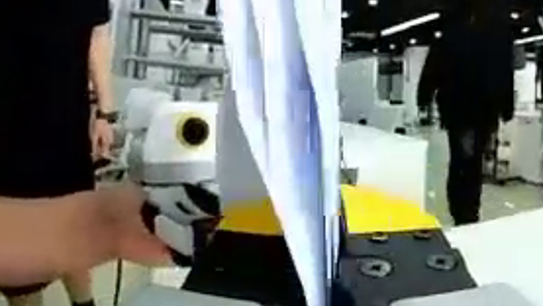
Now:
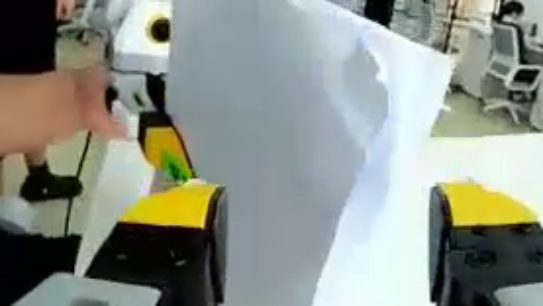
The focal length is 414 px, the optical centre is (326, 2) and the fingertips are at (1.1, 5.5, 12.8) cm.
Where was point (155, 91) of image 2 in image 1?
[202, 198]
